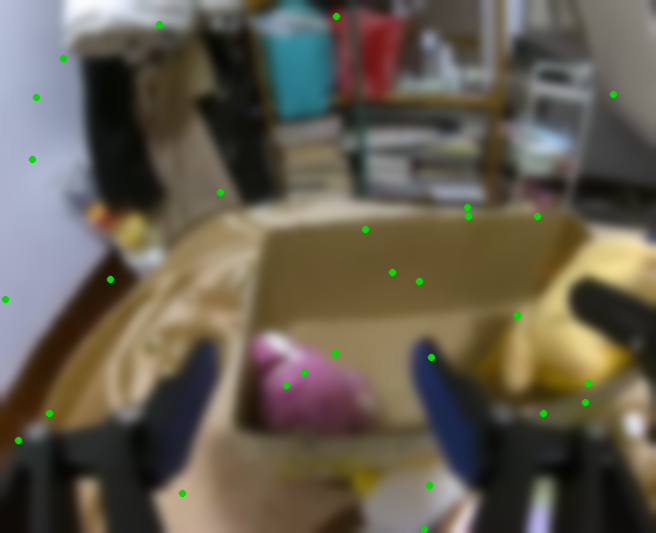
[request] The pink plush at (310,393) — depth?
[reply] 152 millimetres
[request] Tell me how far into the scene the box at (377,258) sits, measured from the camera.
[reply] 257 millimetres
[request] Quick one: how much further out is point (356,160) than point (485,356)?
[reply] 786 millimetres
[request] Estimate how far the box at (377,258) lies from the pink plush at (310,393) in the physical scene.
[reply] 131 millimetres
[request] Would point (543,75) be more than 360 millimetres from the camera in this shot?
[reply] Yes
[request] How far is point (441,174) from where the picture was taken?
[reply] 1037 millimetres
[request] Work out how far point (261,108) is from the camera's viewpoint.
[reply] 983 millimetres
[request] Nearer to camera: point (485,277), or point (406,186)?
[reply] Point (485,277)
